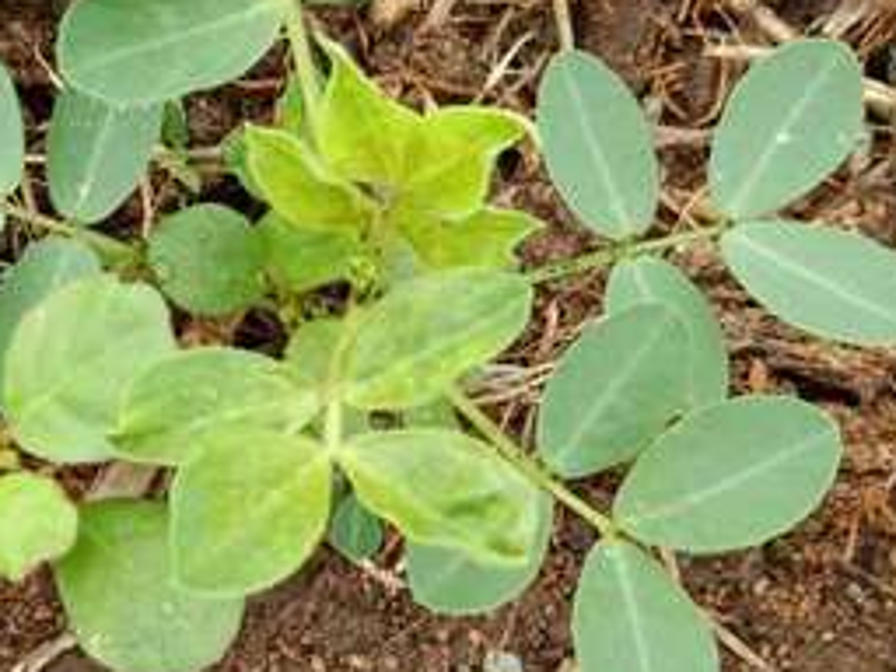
Can I get the width of the yellow-green new leaf at pixel (x=432, y=337)? Use centimetres.
=> approximately 1.6 cm
What is the maximum extent of the yellow-green new leaf at pixel (x=432, y=337)? Use centimetres.
=> approximately 3.1 cm
Find the depth of the green stem at pixel (x=617, y=253). Use centimetres.
=> approximately 54.6 cm
